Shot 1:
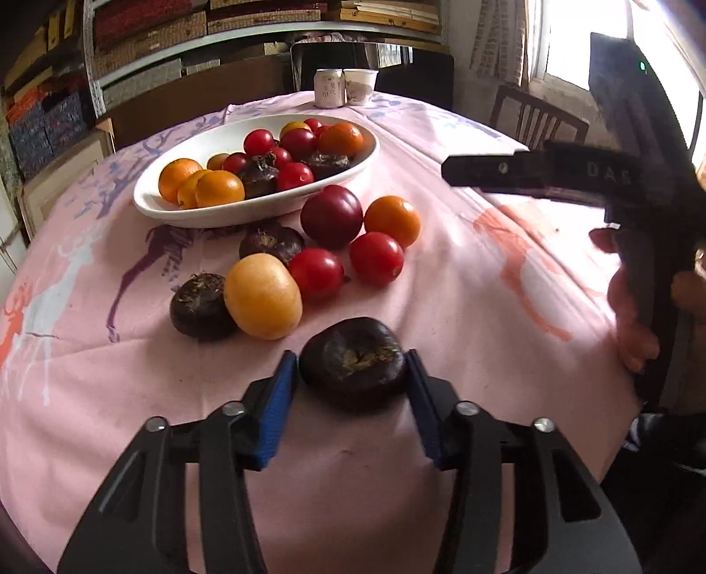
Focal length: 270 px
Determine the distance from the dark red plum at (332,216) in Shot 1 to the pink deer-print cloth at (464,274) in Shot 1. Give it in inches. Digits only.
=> 3.6
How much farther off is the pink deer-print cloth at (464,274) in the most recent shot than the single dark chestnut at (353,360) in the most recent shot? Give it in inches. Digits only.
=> 2.3
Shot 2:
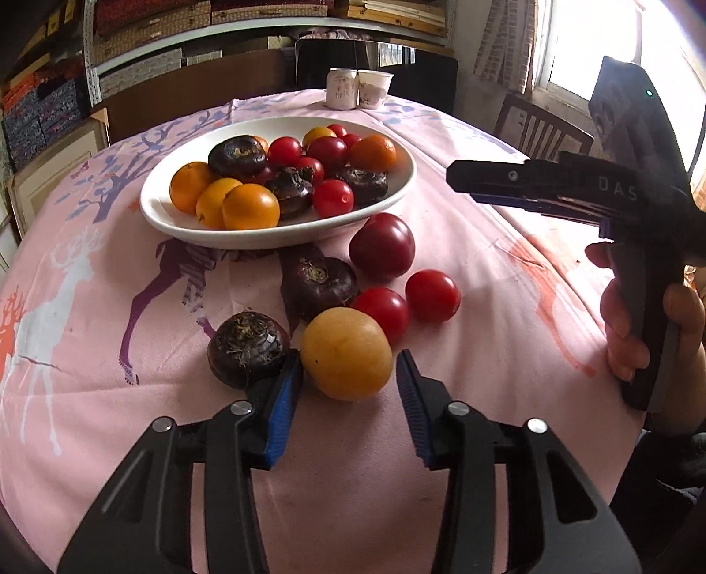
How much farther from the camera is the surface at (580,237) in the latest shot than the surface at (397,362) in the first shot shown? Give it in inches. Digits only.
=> 4.9
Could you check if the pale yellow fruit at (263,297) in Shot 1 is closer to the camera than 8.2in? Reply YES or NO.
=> YES.
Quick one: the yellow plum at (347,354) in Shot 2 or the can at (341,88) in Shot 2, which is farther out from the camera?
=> can
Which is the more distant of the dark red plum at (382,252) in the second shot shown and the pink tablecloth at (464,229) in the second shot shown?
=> pink tablecloth
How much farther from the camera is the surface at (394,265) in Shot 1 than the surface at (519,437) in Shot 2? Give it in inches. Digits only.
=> 3.3
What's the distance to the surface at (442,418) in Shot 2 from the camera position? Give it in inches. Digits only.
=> 2.9
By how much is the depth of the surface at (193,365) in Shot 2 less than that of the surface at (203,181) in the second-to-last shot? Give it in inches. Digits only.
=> 1.4
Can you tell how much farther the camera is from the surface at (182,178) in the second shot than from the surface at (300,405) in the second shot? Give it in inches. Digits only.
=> 2.0
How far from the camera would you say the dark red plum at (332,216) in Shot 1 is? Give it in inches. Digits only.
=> 6.3
